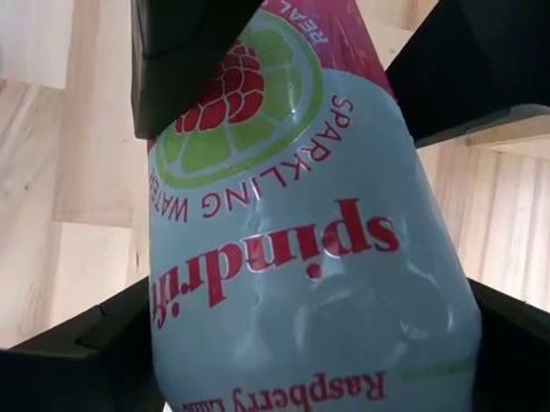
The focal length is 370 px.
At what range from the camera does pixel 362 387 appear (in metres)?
0.06

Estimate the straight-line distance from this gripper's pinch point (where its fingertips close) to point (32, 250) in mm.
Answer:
190

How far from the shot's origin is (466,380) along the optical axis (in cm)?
6.2

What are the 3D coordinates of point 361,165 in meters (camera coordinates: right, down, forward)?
(0.016, -0.008, 0.069)

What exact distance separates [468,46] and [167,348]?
103mm

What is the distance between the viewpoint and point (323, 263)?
0.06 metres

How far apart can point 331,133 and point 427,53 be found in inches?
2.26

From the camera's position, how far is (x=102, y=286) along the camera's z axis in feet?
0.75

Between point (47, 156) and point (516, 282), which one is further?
point (516, 282)

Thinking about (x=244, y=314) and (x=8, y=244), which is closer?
(x=244, y=314)

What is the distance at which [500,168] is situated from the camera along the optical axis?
0.972ft

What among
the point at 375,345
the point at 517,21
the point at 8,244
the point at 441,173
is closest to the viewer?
the point at 375,345

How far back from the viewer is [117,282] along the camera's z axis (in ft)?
0.76

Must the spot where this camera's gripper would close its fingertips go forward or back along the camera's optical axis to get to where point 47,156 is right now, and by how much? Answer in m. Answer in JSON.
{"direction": "forward", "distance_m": 0.111}

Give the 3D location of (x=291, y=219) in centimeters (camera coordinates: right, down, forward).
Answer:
(0.3, 0.2, 6.6)

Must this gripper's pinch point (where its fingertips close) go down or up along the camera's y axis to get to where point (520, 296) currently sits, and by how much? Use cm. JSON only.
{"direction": "down", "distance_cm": 5.6}

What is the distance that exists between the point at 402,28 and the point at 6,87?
0.26 metres

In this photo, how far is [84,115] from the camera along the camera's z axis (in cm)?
22.5

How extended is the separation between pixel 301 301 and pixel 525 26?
8.8cm

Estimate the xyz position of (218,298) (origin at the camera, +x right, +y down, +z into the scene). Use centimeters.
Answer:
(-1.0, 1.6, 6.5)

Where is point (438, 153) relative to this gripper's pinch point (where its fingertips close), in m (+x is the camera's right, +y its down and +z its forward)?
(0.115, -0.058, 0.172)

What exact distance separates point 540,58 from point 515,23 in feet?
0.04

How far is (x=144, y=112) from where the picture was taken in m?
0.07

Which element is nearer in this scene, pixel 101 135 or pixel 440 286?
pixel 440 286

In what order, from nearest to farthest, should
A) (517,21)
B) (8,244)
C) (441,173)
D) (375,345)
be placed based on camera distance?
1. (375,345)
2. (517,21)
3. (8,244)
4. (441,173)

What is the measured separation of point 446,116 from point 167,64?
78 millimetres

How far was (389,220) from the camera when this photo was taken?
66mm
